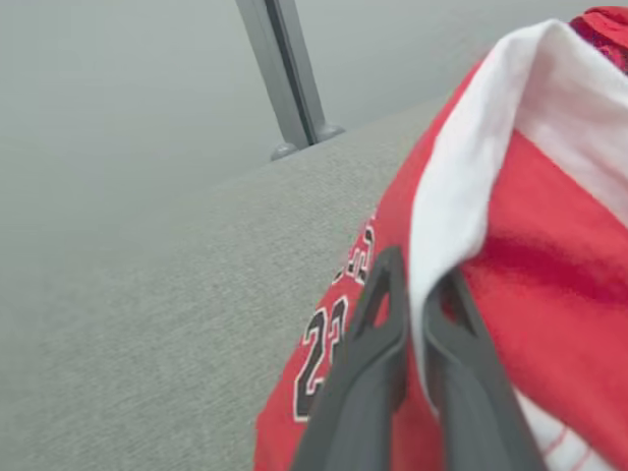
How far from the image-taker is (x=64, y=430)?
0.233m

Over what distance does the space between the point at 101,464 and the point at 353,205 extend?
0.566 feet

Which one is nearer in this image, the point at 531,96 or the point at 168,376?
the point at 531,96

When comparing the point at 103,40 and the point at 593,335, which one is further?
the point at 103,40

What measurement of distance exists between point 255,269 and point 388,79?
0.510 m

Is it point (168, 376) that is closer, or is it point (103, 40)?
point (168, 376)

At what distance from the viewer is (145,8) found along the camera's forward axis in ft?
1.907

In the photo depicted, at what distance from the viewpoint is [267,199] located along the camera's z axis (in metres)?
0.345

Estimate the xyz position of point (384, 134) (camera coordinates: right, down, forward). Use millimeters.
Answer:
(54, -78, 382)

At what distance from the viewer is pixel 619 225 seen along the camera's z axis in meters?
0.109

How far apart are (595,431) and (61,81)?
631 millimetres

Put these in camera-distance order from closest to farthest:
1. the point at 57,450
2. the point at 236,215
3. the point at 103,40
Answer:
the point at 57,450, the point at 236,215, the point at 103,40

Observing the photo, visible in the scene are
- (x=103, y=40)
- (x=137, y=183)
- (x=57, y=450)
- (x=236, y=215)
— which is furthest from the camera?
(x=137, y=183)

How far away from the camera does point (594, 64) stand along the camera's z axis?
107 mm

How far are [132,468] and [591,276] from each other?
0.181m

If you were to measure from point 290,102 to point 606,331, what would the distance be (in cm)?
62.7

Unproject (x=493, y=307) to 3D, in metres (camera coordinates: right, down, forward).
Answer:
(0.036, 0.015, 0.097)

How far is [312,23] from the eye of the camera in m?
0.641

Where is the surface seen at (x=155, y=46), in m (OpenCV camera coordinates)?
(-0.172, -0.212, 0.602)

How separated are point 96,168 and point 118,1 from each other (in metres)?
0.191

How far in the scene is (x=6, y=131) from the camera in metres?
0.605

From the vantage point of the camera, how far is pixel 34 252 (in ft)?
2.222

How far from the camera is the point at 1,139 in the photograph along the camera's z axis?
1.993 ft
